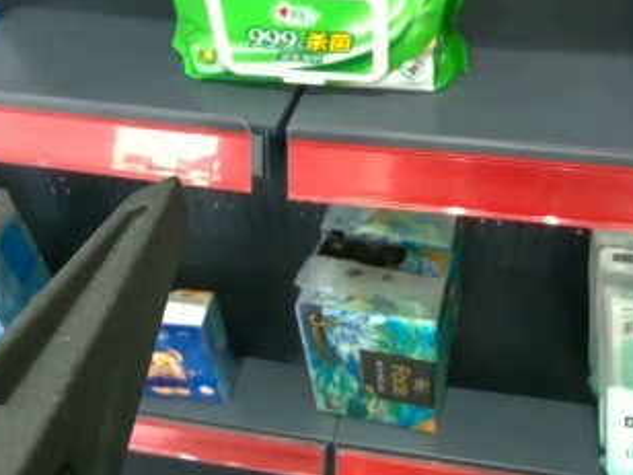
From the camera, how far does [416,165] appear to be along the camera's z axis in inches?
16.65

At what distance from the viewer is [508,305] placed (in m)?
0.786

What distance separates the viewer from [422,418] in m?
0.681

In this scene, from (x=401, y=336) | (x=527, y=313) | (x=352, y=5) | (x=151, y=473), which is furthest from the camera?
(x=151, y=473)

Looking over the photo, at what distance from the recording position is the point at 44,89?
19.07 inches

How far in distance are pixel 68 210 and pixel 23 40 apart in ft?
1.014

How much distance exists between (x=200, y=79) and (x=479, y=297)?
0.450m

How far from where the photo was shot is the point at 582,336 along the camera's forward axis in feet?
2.466

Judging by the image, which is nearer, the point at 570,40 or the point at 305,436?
the point at 570,40

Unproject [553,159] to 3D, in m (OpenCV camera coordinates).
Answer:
(0.148, -0.048, 0.404)

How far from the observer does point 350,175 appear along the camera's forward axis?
436 millimetres

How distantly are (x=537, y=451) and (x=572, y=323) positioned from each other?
16.5 cm

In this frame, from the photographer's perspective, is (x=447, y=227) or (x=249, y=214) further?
(x=249, y=214)

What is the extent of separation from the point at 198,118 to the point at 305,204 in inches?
14.72

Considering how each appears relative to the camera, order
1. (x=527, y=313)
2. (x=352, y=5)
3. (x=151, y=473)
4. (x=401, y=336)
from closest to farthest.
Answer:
(x=352, y=5), (x=401, y=336), (x=527, y=313), (x=151, y=473)

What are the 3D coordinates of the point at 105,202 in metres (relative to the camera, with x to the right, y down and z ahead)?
(-0.245, -0.040, 0.830)

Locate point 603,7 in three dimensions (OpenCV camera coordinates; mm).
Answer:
(241, -193, 538)

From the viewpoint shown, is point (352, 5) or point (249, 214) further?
point (249, 214)

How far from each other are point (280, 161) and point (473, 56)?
171mm

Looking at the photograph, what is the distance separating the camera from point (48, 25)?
565 mm

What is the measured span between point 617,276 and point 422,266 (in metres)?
0.231

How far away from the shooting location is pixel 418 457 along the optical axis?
67.8cm

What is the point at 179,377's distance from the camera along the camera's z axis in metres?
0.707
